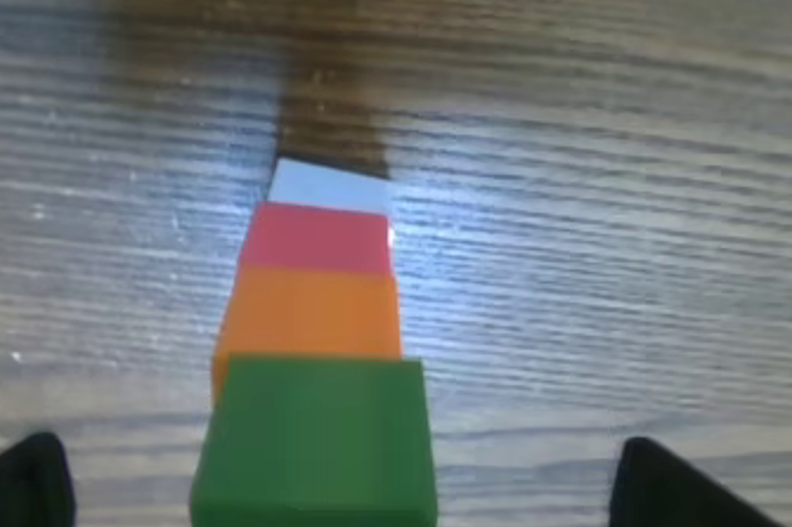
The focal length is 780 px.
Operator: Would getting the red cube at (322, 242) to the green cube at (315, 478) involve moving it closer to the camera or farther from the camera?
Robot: closer
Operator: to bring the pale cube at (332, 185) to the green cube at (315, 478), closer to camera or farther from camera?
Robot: closer
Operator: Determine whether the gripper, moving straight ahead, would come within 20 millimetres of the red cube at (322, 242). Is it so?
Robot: yes
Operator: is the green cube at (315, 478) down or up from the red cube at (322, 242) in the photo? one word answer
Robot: down
